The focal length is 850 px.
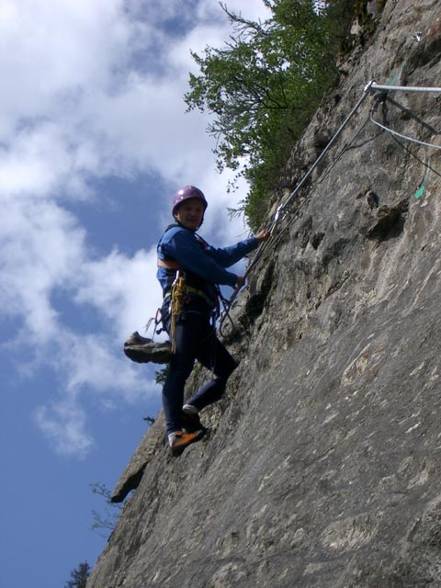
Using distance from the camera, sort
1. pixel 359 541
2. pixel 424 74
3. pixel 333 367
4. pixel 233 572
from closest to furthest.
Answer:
pixel 359 541 → pixel 233 572 → pixel 333 367 → pixel 424 74

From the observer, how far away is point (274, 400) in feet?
20.2

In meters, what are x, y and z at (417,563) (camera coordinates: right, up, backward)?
(0.73, -1.00, -3.16)

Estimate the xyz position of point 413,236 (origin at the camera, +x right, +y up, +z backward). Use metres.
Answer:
(1.33, 0.39, -5.84)

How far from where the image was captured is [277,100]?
1602 cm

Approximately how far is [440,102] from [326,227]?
52.7 inches

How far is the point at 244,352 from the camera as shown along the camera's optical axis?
311 inches

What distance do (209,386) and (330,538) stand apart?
12.7ft

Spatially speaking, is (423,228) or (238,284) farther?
(238,284)

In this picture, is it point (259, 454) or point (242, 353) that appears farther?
point (242, 353)

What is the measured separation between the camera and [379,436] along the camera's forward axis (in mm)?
4148

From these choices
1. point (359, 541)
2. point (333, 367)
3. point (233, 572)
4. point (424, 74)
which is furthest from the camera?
point (424, 74)

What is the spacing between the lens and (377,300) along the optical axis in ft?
18.9

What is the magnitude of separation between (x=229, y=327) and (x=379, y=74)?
2.79 meters

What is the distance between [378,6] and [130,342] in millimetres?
5149

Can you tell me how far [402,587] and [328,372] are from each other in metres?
2.41

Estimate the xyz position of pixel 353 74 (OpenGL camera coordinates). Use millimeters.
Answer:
(1331, 2196, -8523)

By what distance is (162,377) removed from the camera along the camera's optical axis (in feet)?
60.8

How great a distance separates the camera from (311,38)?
50.7ft

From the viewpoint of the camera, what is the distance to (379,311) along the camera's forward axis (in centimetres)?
555

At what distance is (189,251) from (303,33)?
31.8 feet

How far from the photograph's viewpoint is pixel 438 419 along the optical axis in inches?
151

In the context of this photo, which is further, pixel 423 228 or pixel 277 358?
pixel 277 358
